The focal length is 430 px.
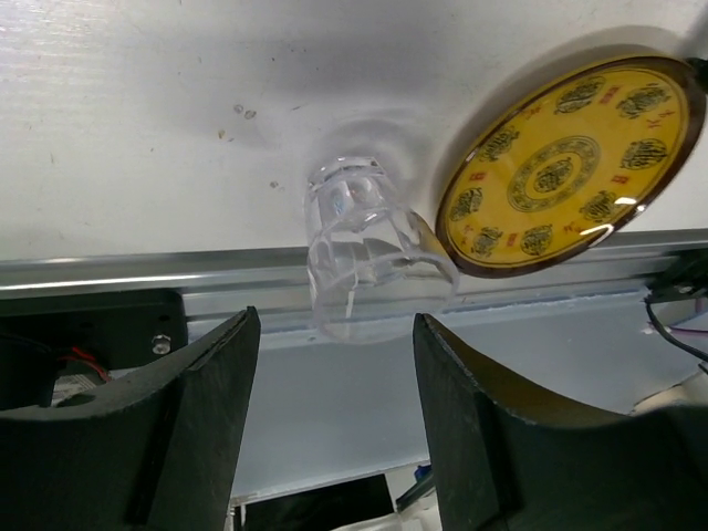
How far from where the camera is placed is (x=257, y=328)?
0.149m

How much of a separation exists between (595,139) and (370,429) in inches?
16.43

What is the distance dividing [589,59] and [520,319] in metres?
0.243

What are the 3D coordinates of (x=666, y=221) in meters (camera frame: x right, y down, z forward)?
(0.241, -0.036, 0.328)

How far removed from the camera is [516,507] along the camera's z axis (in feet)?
0.206

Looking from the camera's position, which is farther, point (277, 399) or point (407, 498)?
point (407, 498)

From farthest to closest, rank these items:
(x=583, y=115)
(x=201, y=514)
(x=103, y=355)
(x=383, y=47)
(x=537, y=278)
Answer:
(x=537, y=278), (x=103, y=355), (x=583, y=115), (x=383, y=47), (x=201, y=514)

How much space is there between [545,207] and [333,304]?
6.53 inches

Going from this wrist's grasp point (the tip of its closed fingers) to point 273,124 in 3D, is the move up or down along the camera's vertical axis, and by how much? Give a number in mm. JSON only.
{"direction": "up", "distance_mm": 79}

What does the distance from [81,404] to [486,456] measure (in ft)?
0.219

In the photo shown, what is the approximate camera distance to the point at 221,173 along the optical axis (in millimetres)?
197

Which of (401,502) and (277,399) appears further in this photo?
(401,502)

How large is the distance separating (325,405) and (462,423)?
0.370 meters

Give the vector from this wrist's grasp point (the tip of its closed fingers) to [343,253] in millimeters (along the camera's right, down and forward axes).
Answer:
(2, -23, 22)

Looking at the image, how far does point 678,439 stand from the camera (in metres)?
0.033

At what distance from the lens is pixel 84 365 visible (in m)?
0.269

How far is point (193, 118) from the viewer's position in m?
0.173

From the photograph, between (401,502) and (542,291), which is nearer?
(542,291)

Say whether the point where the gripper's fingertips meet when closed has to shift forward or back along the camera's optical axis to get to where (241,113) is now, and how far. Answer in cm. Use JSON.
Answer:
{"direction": "forward", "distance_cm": 2.7}

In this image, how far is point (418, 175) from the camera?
0.747 feet

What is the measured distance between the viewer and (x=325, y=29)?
0.523ft

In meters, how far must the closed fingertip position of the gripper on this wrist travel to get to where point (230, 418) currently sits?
0.048

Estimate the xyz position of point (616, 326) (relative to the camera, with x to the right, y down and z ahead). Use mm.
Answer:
(288, 64, 468)

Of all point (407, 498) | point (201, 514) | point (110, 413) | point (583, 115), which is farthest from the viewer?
point (407, 498)

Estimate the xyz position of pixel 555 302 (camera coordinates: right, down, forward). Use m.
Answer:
(0.179, 0.030, 0.379)

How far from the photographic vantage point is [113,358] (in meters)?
0.274
